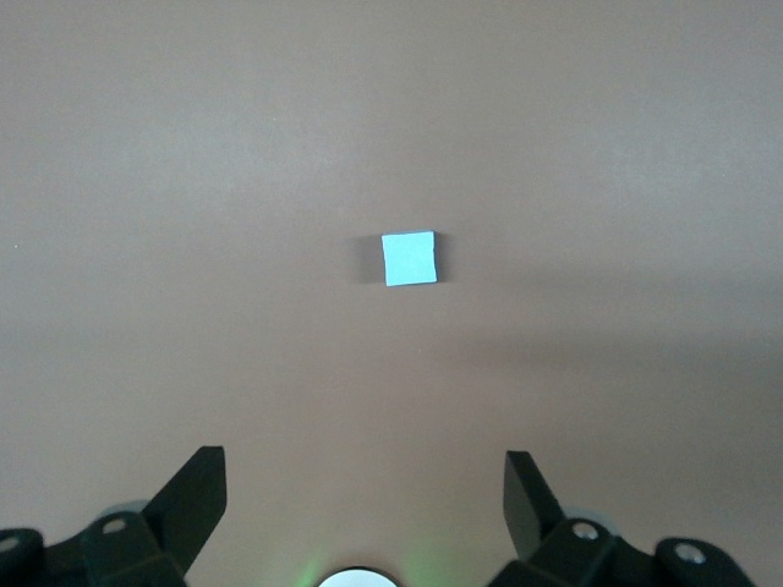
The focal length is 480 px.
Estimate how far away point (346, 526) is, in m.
0.686
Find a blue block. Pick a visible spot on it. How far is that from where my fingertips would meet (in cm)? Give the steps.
Where the fingertips would meet: at (365, 478), depth: about 16.4 cm
Blue block: at (409, 253), depth: about 56.5 cm
Ahead = object depth - fingertip depth = 56.5 - 16.4 = 40.1 cm
Right of the fingertips: about 2.7 cm
Down from the fingertips: about -11.6 cm
Straight-line distance = sqrt(ahead^2 + right^2 + down^2) = sqrt(40.1^2 + 2.7^2 + (-11.6)^2) = 41.8 cm
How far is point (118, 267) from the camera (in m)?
0.627
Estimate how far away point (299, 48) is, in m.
0.575
